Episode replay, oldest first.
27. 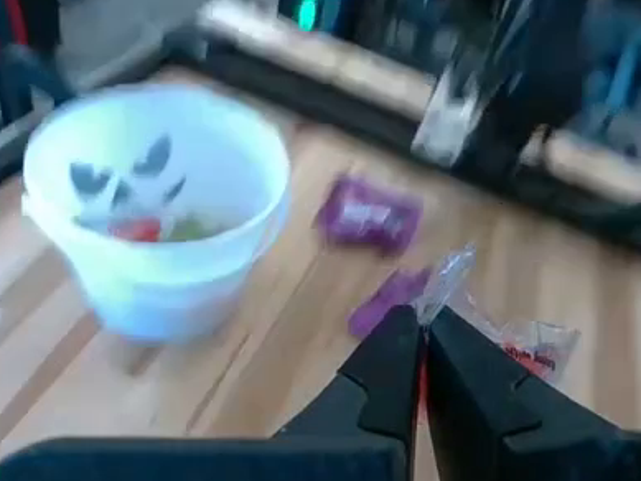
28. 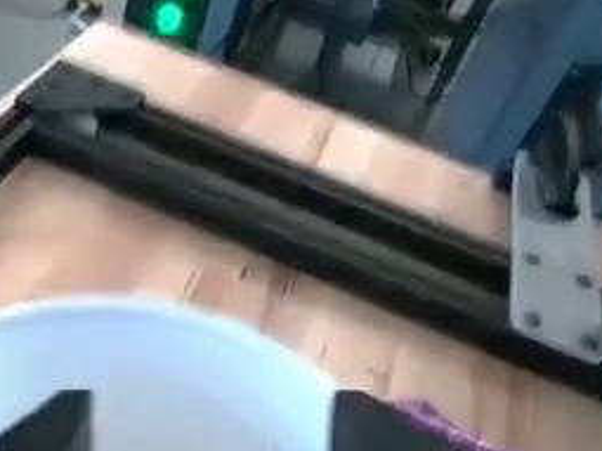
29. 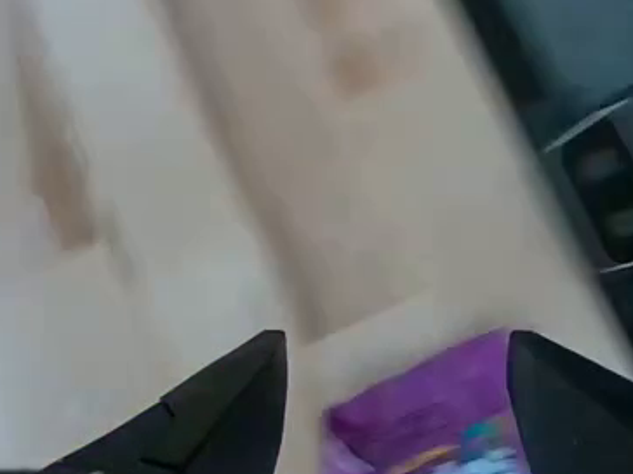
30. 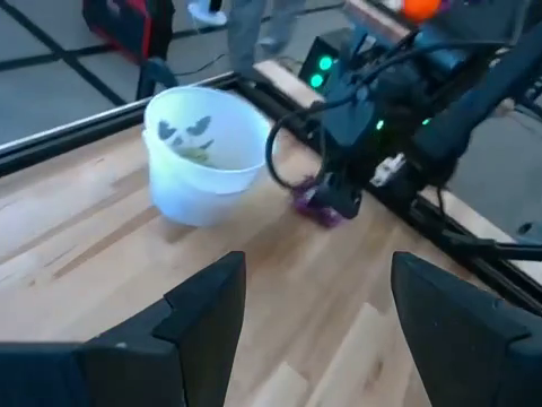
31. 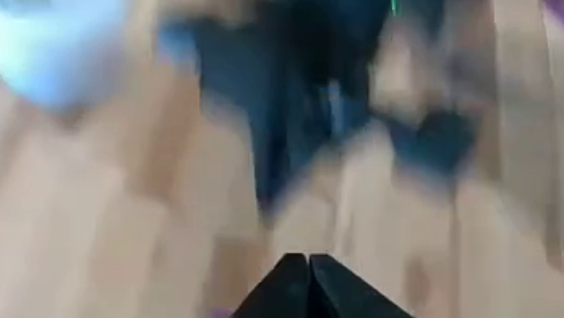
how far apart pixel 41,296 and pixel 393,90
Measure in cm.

Somewhere around 33.9 cm.

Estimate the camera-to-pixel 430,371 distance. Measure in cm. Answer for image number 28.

Looks like 40.3 cm.

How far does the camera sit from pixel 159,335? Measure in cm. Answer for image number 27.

About 36.3 cm.

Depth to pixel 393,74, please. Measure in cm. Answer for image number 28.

I'd say 246.7 cm.

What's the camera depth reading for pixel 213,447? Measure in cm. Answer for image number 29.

About 6.5 cm from the camera.

